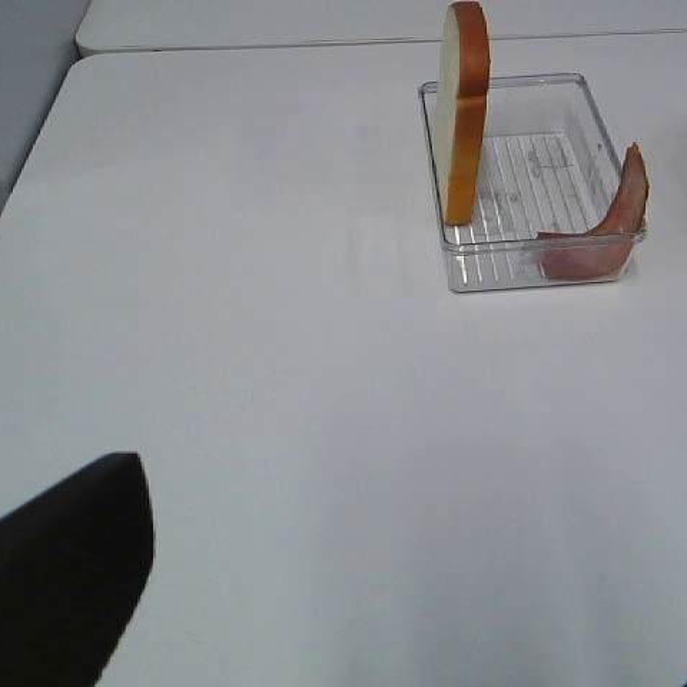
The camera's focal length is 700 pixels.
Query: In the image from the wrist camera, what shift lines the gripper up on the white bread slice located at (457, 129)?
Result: Right 21 mm and up 20 mm
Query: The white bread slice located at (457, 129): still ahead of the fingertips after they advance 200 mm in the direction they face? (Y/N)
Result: Y
